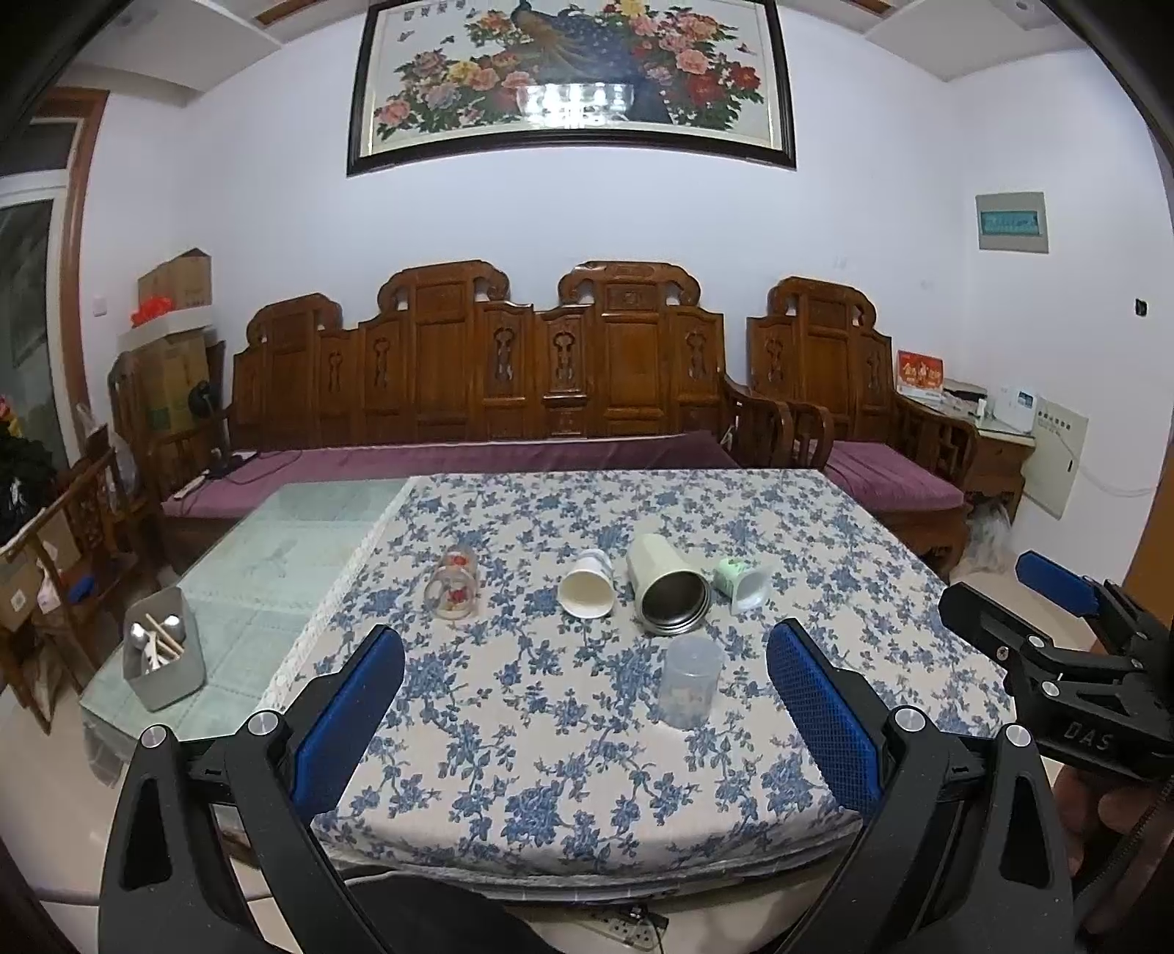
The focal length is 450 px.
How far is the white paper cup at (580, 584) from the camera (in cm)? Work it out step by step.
Real size ~ 6.8 cm
Edges: (559, 584), (613, 584)
Apparent size = 613 - 559 = 54 px
Distance = focal length * real size / apparent size = 450 * 6.8 / 54 = 56.7 cm
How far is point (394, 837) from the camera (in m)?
0.285
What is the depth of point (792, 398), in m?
1.622
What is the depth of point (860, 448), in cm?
149.8
